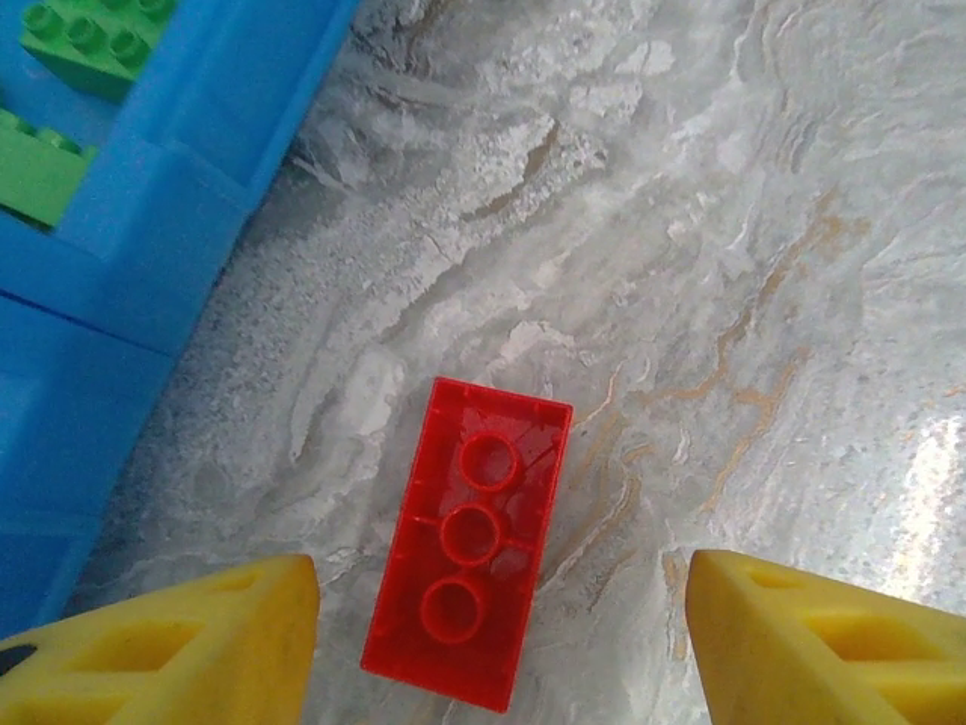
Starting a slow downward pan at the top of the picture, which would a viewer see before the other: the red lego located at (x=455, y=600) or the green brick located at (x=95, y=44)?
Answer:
the green brick
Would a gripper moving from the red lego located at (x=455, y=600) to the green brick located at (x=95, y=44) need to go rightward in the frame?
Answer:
no
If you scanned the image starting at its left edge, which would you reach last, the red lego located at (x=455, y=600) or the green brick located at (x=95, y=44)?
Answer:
the red lego
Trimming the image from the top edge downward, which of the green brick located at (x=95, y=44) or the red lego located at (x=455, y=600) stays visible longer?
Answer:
the red lego
